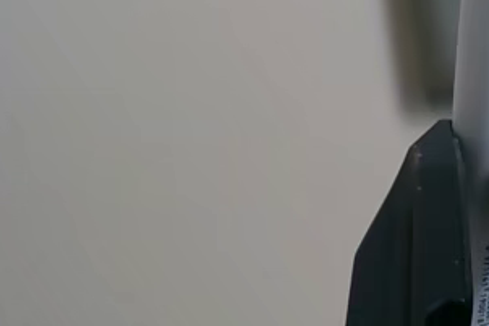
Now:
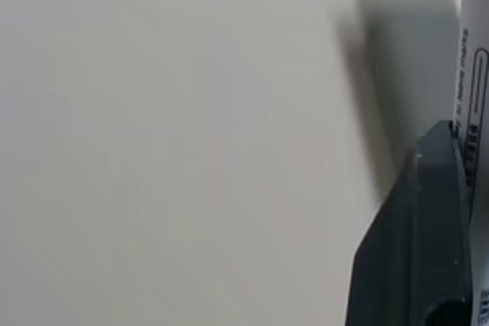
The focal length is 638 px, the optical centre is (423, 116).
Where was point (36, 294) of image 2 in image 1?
[59, 139]
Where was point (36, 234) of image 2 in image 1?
[62, 86]
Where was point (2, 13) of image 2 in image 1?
out of view
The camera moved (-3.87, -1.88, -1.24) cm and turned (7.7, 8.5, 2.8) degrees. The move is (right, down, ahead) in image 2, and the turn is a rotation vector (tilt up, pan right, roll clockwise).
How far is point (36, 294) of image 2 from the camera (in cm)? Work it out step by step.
Match in image 1: (59, 139)
Lens distortion: small
Without the rotation = (59, 139) rotated by (-7.7, -8.5, -2.8) degrees = (-83, 256)
Shift in x = -83 - 36 = -119 px
Pixels from centre = -83 - 423 = -506 px
Depth = (focal length * move right - pixels from centre * move ahead) / shift = (638 * (-3.87) - (-506) * (-1.24)) / (-119) = (-2469.06 - 627.44) / (-119) = -3096.5 / (-119) = 26.0 cm
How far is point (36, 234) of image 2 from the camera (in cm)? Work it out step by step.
Match in image 1: (62, 86)
Lens distortion: small
Without the rotation = (62, 86) rotated by (-7.7, -8.5, -2.8) degrees = (-77, 196)
Shift in x = -77 - 36 = -113 px
Pixels from centre = -77 - 423 = -500 px
Depth = (focal length * move right - pixels from centre * move ahead) / shift = (638 * (-3.87) - (-500) * (-1.24)) / (-113) = (-2469.06 - 620) / (-113) = -3089.06 / (-113) = 27.3 cm
